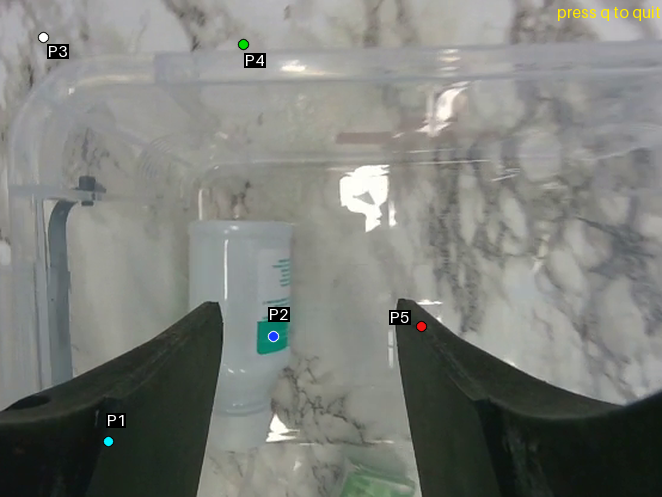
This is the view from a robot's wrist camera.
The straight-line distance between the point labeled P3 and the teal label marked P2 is 191 mm.
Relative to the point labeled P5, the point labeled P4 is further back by 118 mm.
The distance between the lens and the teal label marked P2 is 198 mm.
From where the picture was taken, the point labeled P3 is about 233 mm away.
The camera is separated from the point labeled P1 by 70 mm.
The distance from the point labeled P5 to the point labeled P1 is 71 mm.
